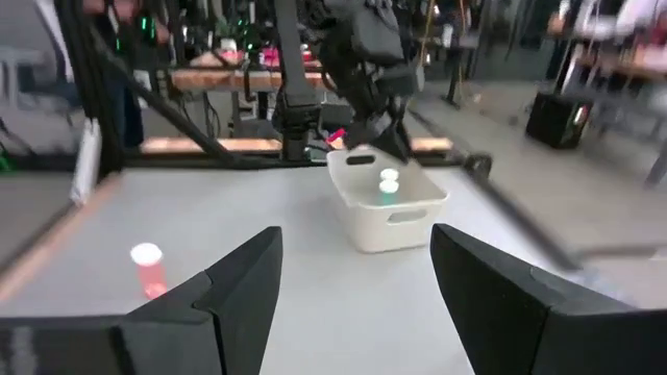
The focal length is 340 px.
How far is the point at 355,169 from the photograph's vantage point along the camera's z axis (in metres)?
0.616

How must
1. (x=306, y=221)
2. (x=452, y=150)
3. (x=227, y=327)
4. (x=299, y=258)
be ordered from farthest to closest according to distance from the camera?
(x=452, y=150) > (x=306, y=221) > (x=299, y=258) > (x=227, y=327)

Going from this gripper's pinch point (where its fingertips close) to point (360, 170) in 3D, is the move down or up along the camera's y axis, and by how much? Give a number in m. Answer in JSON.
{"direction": "up", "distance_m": 0.044}

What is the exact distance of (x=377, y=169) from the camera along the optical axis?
62.4 cm

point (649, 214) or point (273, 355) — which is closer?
point (273, 355)

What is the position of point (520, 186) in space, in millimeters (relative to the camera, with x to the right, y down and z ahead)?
(1362, 18, 2405)

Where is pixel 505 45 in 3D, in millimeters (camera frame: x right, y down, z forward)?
(2168, -1718, 4136)

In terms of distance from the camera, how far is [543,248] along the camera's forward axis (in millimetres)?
497

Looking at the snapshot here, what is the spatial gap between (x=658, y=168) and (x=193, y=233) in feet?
10.791

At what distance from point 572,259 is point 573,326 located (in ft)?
1.648

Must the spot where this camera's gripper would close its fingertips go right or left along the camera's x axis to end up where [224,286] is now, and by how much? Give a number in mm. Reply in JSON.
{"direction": "left", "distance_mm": 31}

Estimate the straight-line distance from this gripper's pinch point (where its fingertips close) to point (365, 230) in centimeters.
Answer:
35.2

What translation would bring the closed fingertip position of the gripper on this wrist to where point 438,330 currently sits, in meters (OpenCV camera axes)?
(0.106, 0.139, 0.254)

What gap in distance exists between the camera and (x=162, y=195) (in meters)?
0.593

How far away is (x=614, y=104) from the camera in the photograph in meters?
2.746

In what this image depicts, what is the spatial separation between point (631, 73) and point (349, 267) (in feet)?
11.925

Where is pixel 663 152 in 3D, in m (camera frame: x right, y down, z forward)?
(2.437, -0.232, 2.447)

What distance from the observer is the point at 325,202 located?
1.952 ft

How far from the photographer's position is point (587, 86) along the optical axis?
3081mm

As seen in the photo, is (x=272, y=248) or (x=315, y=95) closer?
(x=272, y=248)

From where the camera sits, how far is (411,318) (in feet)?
1.238

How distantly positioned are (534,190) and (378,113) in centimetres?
236.8

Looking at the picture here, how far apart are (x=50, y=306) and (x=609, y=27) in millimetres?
4186

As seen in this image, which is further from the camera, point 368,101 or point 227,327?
point 368,101

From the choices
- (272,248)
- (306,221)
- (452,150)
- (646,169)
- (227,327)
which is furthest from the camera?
(646,169)

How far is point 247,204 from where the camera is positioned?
57.8 cm

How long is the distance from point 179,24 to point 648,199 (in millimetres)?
3216
